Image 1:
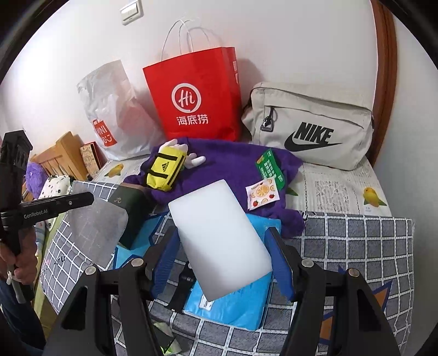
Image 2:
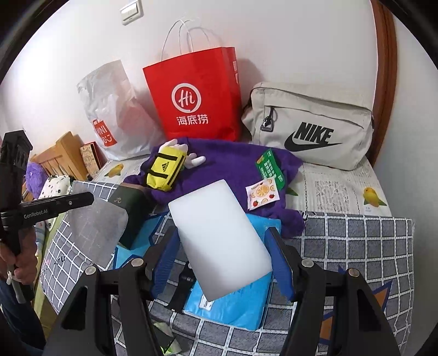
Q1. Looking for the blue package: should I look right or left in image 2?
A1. Left.

